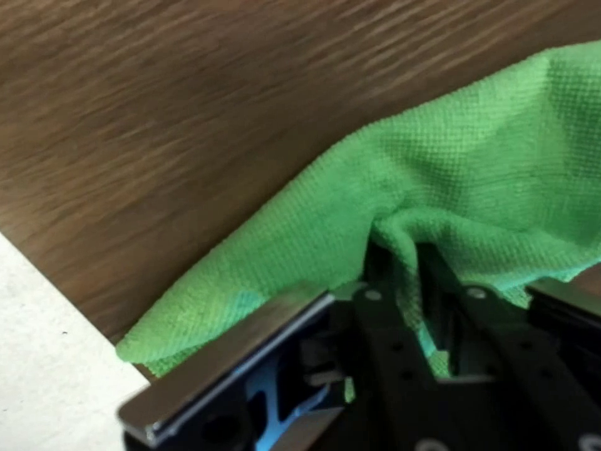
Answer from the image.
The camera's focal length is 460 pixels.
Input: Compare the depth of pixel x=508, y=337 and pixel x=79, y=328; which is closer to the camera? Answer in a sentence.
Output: Of the two, pixel x=508, y=337 and pixel x=79, y=328, the one nearest the camera is pixel x=508, y=337.
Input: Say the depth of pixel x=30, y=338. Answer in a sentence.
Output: Measured from the camera, pixel x=30, y=338 is 98.7 cm away.
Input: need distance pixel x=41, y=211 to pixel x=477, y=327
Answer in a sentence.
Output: The segment joining pixel x=41, y=211 and pixel x=477, y=327 has a length of 13.4 cm.
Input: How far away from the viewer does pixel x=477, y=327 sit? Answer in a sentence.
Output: The camera sees pixel x=477, y=327 at a depth of 10.7 cm.
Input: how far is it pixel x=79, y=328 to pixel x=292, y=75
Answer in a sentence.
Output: Going straight from pixel x=79, y=328 to pixel x=292, y=75 covers 100.3 cm.
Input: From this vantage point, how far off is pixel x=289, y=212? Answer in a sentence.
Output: The depth of pixel x=289, y=212 is 14.8 cm.
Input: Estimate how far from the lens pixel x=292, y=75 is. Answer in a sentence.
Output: The estimated depth of pixel x=292, y=75 from the camera is 14.4 cm.
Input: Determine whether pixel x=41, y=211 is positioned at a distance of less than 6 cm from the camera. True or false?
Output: false
